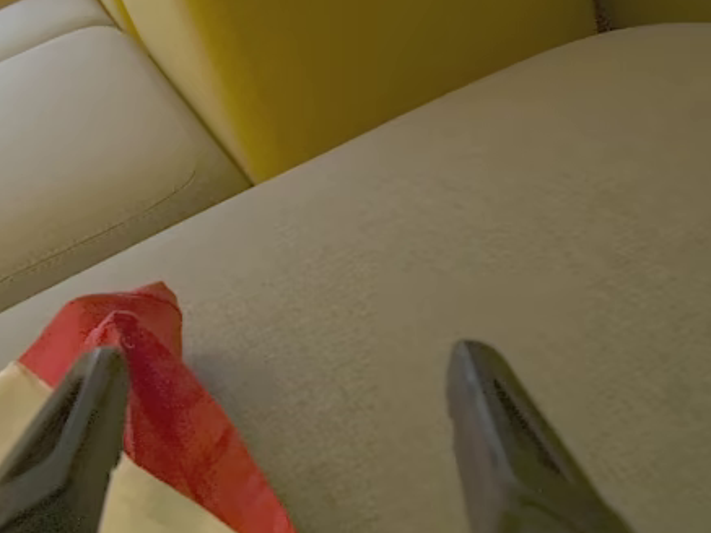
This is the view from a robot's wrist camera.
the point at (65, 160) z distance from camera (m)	0.782
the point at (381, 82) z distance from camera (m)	0.637
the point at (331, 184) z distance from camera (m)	0.450
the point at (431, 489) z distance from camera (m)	0.238
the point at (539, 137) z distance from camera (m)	0.416
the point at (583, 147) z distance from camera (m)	0.391
